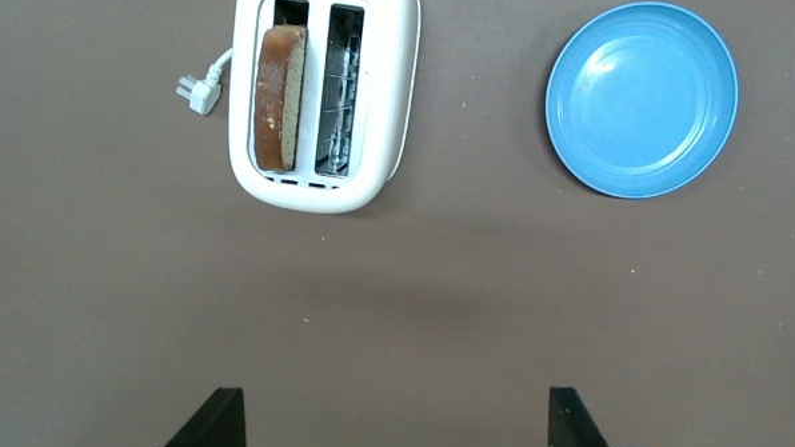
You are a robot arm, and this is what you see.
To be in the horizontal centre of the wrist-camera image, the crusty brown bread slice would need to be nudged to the right.
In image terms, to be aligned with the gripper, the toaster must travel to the right.
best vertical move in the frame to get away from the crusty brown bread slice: down
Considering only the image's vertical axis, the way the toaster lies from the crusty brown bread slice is up.
